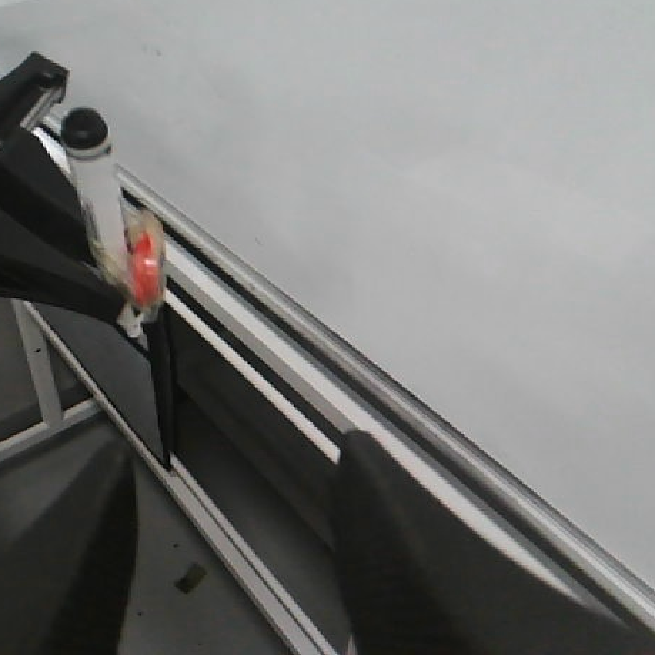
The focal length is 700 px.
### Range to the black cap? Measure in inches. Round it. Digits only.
7

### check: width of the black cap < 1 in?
yes

